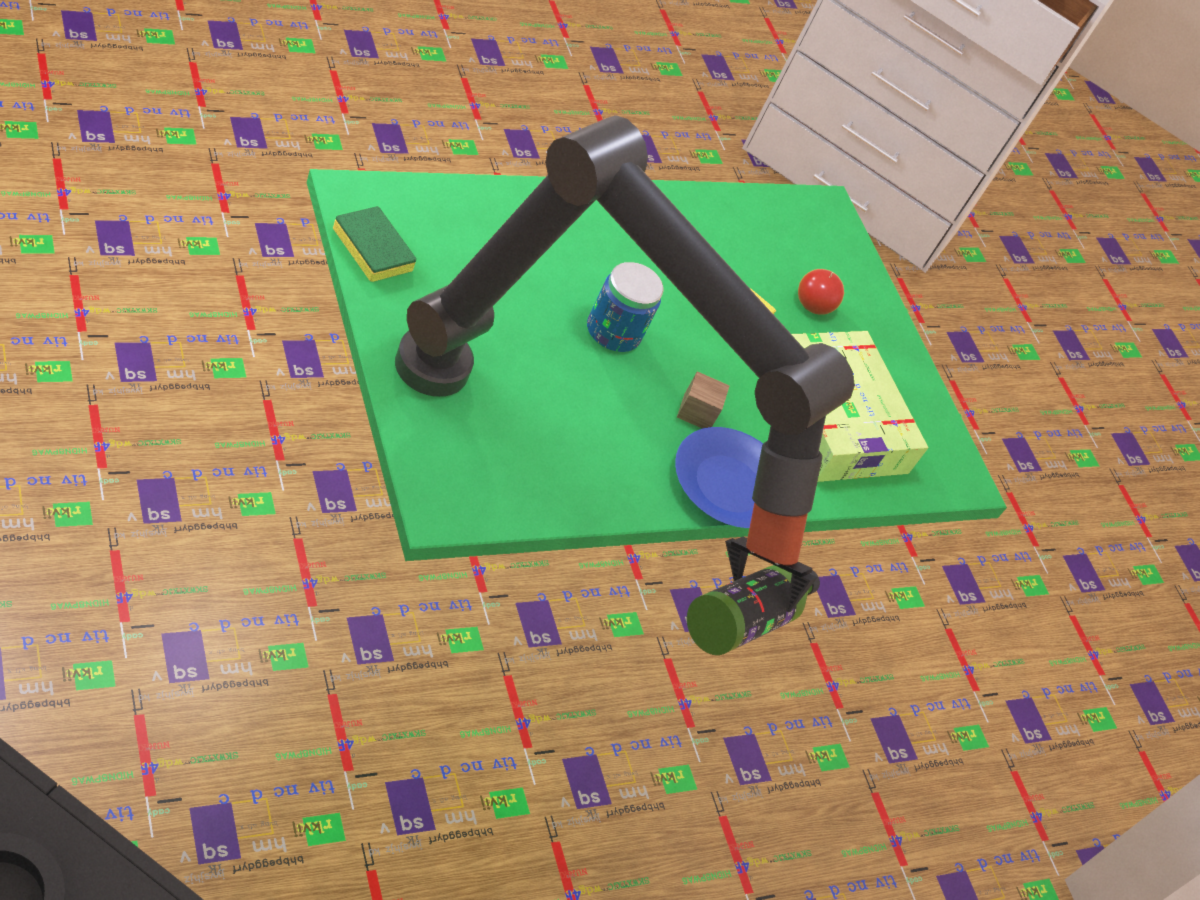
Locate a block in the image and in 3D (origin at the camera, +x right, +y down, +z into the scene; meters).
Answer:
(703, 401), at (0.137, -0.064, 2.153)

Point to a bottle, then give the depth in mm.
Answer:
[743,610], 1767 mm

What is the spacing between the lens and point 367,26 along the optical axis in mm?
3859

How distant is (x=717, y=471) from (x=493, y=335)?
34.9 centimetres

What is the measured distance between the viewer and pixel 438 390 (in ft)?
6.761

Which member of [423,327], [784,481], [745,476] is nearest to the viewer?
[784,481]

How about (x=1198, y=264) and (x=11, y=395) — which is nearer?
(x=11, y=395)

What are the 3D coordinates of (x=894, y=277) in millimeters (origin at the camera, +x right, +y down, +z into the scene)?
(708, -415, 3911)

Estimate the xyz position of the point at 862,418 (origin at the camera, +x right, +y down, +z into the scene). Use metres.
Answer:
(0.357, -0.043, 2.211)

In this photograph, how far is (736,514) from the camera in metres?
2.106

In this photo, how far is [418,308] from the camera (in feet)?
6.546

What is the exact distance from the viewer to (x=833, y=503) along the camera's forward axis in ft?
7.160

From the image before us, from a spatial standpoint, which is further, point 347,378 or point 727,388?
point 347,378

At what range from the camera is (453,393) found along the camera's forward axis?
2.080 meters

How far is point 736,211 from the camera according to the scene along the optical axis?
2496 mm

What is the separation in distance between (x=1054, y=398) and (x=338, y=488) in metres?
1.764

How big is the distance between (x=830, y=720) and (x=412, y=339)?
1.343 metres

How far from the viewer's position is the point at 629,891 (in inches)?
106.14

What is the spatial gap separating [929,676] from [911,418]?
3.549ft
